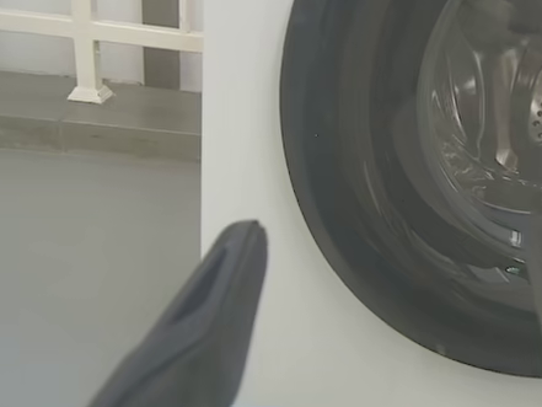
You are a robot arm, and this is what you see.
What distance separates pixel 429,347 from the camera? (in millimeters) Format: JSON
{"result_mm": 487}

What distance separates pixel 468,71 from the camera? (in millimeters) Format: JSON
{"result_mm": 429}

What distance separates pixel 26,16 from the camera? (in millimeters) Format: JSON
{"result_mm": 1173}

